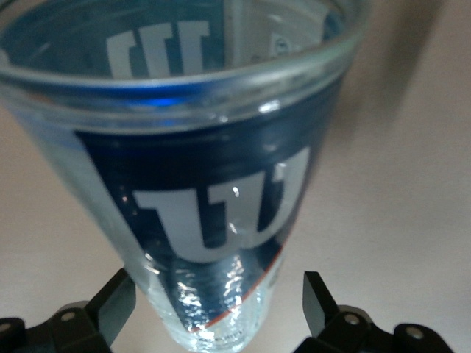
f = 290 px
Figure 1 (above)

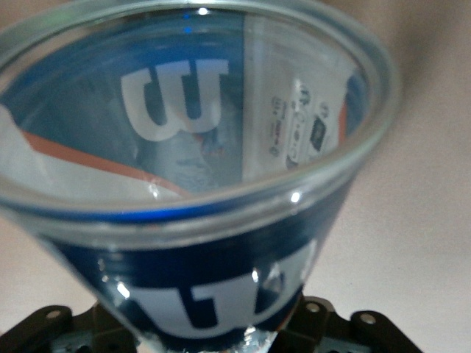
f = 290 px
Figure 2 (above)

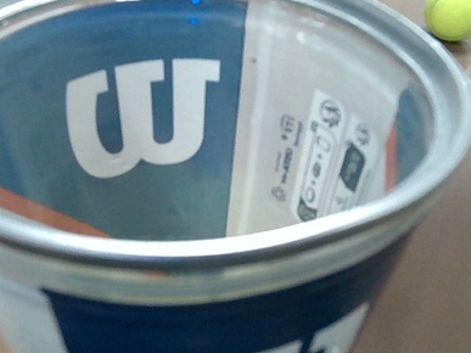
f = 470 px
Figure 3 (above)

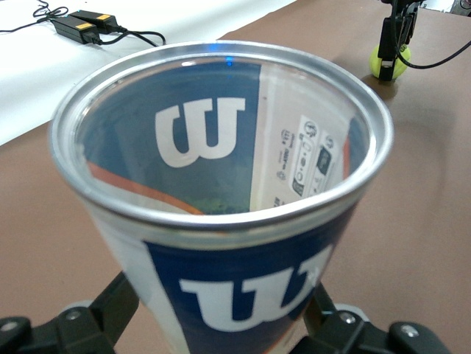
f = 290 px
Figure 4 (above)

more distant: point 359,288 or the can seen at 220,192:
Point 359,288.
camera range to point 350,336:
9.5cm.
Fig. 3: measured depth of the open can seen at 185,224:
15.7cm.
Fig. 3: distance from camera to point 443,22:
51.3cm.
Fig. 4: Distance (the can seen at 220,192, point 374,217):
21.8cm.
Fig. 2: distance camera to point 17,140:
12.1cm.
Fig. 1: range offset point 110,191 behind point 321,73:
2.6cm.
